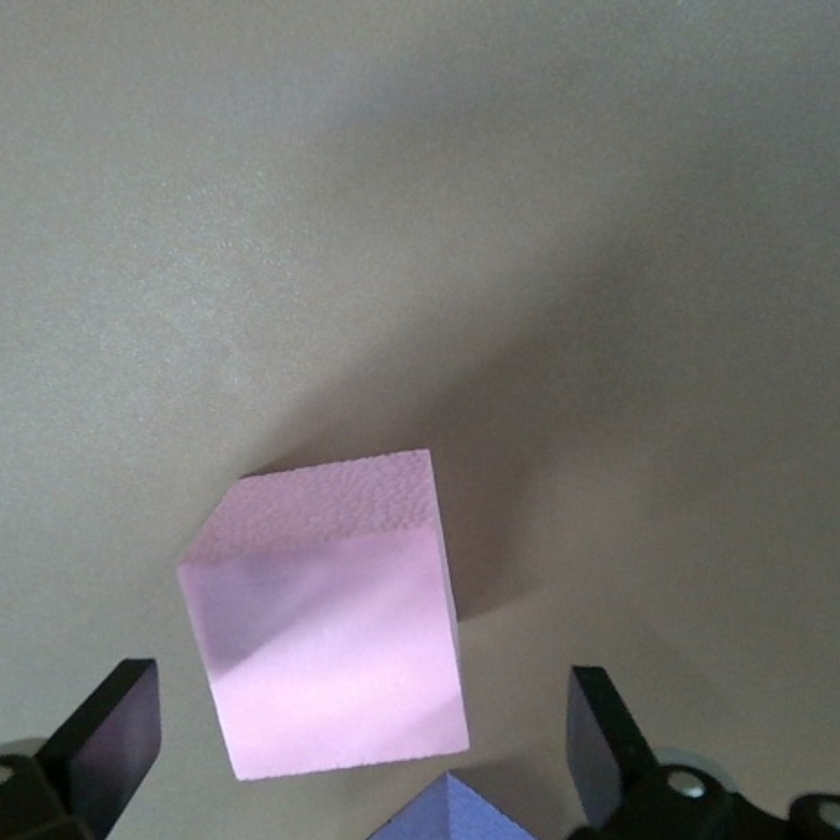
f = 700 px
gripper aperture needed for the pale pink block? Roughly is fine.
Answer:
approximately 0.06m
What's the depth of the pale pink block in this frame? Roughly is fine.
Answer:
approximately 0.16m
